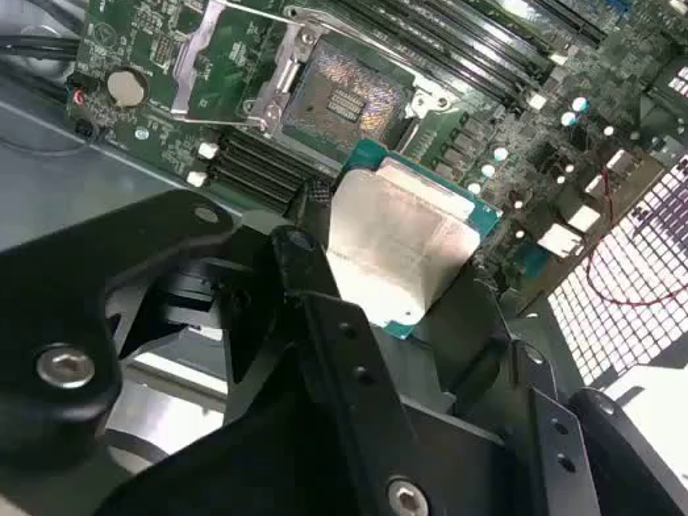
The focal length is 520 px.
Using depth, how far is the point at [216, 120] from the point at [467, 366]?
237 mm.
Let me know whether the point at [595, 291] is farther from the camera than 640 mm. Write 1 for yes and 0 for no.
0
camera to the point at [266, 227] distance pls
117 mm.
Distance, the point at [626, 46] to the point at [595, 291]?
132 mm.
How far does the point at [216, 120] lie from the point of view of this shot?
309 mm.
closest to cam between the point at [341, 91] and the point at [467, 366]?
The point at [467, 366].
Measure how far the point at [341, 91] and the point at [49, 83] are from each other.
176 mm.
